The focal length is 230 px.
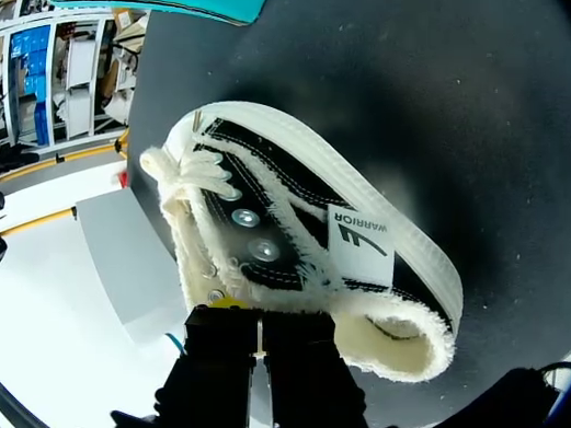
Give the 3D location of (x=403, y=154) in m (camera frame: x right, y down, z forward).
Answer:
(0.067, -0.032, 0.115)

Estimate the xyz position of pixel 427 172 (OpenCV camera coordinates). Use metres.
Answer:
(0.080, -0.022, 0.110)

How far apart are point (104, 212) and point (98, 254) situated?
10.4 cm

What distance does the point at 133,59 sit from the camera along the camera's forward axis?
1066mm

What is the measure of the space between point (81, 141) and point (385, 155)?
2337mm

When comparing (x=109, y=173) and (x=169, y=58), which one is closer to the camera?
(x=169, y=58)

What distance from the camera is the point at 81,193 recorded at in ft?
4.877

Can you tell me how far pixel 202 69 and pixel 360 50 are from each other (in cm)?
16.0

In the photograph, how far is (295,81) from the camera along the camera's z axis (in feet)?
0.456

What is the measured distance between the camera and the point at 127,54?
1.081 metres

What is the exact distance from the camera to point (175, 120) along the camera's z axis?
0.791 feet

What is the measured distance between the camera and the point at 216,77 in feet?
0.590

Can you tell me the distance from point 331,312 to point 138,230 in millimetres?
417

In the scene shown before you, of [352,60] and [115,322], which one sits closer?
[352,60]

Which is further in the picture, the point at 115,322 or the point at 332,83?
the point at 115,322

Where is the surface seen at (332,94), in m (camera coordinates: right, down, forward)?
(0.031, -0.073, 0.128)

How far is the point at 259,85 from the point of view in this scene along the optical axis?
15.7 centimetres

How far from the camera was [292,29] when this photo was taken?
0.405 feet

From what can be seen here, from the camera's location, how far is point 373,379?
175 millimetres

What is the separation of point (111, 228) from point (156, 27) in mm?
363

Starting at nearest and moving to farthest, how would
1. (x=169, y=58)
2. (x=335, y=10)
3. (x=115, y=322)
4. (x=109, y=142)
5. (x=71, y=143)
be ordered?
(x=335, y=10) → (x=169, y=58) → (x=115, y=322) → (x=71, y=143) → (x=109, y=142)

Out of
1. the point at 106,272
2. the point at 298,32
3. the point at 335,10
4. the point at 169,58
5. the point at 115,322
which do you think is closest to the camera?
the point at 335,10

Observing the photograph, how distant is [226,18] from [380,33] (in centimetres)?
11.1
